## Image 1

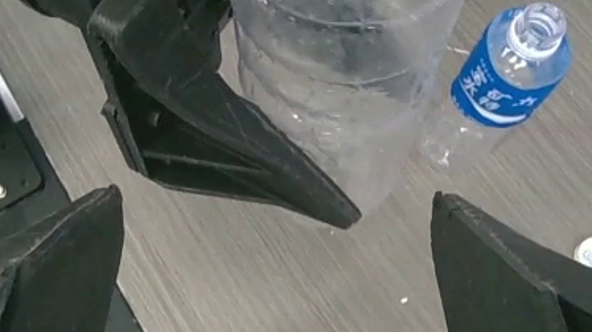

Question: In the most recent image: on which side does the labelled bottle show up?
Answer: right

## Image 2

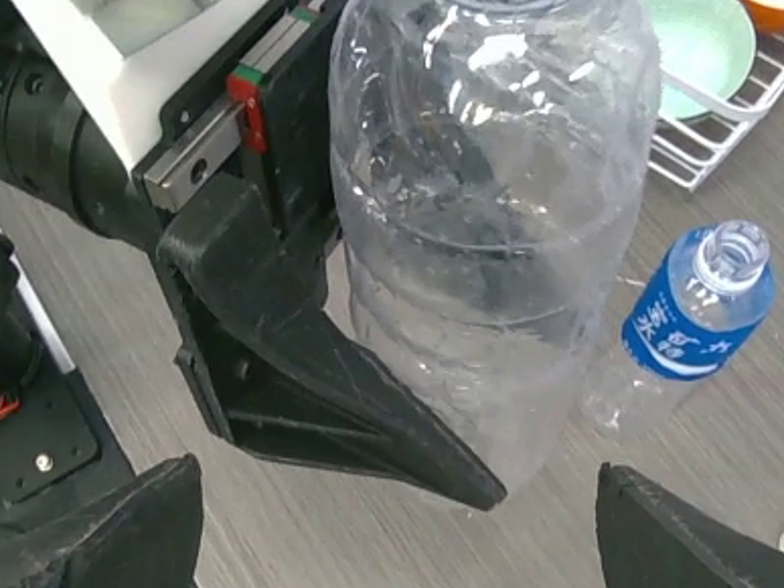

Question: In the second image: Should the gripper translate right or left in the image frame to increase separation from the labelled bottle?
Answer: left

